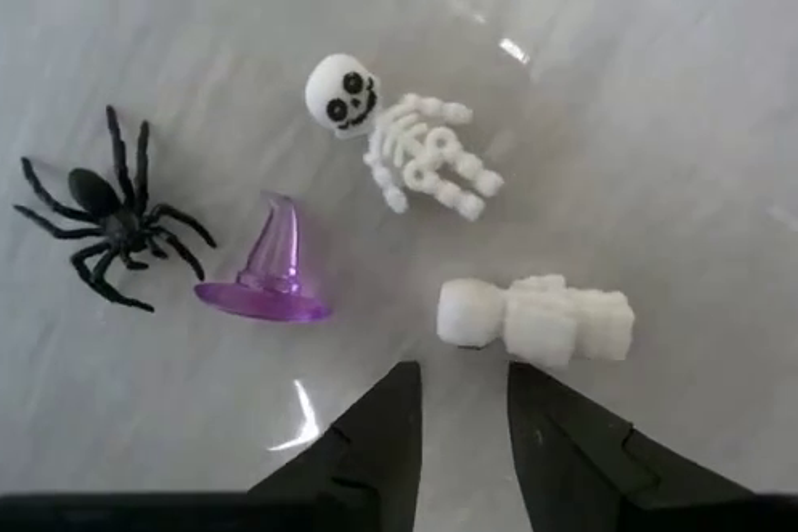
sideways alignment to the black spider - Left by 2.4in
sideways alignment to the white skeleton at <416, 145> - Left by 0.4in
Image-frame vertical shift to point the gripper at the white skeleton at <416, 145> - Up
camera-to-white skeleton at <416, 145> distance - 3.4in
